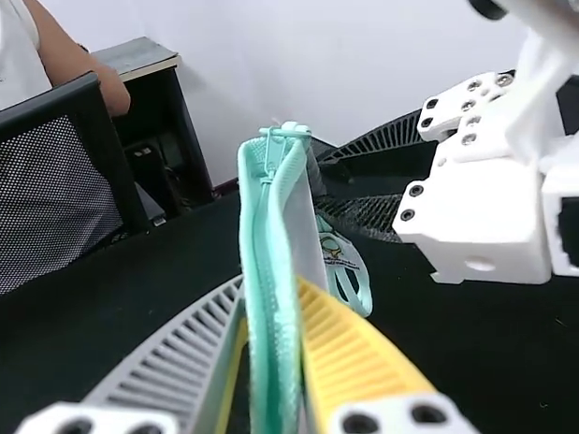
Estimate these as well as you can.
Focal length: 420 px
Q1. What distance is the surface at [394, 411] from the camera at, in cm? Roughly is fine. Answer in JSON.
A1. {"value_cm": 8}

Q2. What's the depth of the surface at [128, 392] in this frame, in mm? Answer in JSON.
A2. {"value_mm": 92}

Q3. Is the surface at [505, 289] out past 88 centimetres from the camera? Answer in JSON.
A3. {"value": false}

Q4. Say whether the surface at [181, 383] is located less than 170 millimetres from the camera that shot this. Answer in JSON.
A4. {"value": true}

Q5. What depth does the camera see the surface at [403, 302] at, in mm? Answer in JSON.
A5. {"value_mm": 401}

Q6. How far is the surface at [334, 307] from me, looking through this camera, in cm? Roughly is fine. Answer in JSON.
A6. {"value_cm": 12}

